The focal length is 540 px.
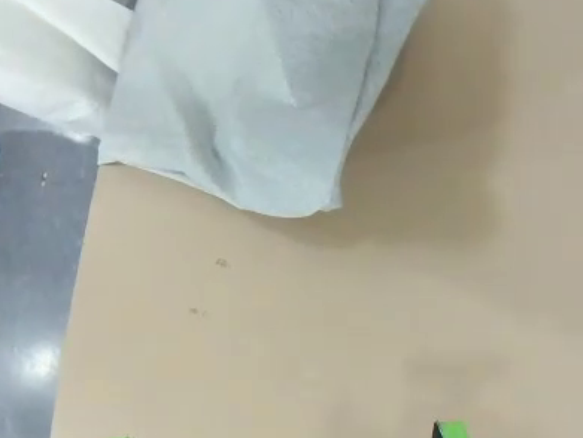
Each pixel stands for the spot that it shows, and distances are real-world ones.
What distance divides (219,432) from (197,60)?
0.388 m

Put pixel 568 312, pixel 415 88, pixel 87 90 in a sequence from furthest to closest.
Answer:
pixel 87 90 → pixel 415 88 → pixel 568 312

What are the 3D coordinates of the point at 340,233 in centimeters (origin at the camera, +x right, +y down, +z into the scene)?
(4.6, 1.3, 49.6)

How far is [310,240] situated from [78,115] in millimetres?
320

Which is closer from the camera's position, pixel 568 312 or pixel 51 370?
pixel 568 312

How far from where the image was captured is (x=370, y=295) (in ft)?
1.578

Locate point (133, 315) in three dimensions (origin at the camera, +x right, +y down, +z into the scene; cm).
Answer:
(-17.4, 10.5, 56.9)

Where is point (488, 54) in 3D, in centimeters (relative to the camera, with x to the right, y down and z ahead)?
(18.3, -15.2, 46.0)

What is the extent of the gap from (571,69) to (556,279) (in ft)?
0.613

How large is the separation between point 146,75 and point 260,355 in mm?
327

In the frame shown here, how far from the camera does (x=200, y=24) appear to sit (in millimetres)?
547

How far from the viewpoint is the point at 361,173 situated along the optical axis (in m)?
0.494

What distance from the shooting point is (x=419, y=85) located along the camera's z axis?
0.481 meters

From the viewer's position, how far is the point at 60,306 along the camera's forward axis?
5.582 ft

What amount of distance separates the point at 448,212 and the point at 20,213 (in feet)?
5.746

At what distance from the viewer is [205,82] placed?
20.86 inches

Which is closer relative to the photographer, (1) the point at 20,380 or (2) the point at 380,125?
(2) the point at 380,125

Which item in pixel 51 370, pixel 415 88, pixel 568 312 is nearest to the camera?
pixel 568 312

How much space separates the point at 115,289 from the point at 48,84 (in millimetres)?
246

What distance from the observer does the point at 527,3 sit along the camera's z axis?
1.473ft

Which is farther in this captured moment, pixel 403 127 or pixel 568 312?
pixel 403 127

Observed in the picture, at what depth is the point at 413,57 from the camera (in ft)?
1.589

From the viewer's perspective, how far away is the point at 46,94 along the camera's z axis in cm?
55.4
